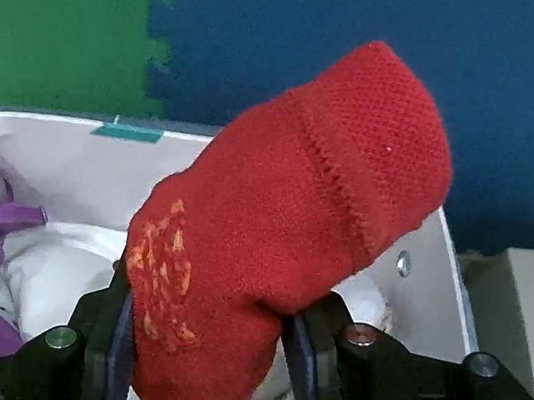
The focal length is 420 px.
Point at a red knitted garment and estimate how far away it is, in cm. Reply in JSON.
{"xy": [318, 176], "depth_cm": 7.4}
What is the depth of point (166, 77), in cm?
43.7
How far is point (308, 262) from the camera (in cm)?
7.9
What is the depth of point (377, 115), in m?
0.07
